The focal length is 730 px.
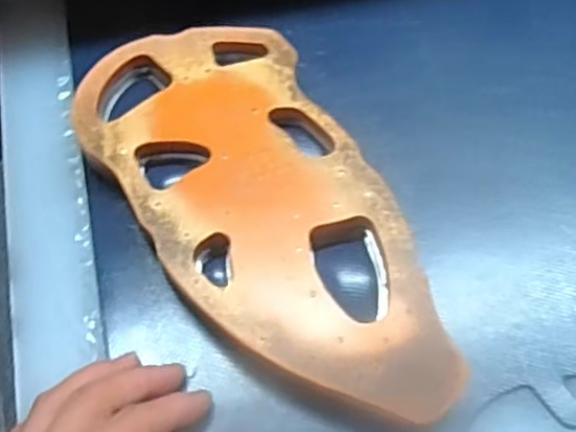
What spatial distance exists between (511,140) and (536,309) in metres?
0.093

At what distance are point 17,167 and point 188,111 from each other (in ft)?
0.316

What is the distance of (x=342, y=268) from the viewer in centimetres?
34.7

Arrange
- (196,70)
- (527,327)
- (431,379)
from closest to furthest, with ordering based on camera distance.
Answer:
1. (431,379)
2. (527,327)
3. (196,70)

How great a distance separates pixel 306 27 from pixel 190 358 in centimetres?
20.7

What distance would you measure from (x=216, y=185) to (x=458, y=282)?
123 mm

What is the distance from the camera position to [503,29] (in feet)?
1.401

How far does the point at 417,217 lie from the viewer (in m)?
0.366

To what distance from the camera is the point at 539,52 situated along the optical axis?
0.415 m

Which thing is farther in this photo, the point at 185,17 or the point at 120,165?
the point at 185,17

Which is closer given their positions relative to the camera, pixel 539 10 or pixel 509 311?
pixel 509 311

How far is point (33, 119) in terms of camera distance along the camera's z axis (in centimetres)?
39.3

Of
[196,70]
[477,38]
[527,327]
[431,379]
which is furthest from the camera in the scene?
[477,38]

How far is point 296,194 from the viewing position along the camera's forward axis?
34.4 centimetres

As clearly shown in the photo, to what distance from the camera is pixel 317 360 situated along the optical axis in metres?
0.303

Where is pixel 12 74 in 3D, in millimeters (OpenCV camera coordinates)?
(-155, -79, 409)

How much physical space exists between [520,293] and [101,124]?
216mm

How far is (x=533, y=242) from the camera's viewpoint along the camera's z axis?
1.172ft

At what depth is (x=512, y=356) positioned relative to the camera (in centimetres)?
33.1

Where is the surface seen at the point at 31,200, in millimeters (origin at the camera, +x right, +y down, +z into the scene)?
(-129, -8, 368)

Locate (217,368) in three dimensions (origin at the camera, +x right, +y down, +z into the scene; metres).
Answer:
(-0.032, 0.069, 0.329)

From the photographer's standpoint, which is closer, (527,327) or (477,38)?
(527,327)

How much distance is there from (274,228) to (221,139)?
0.182 feet
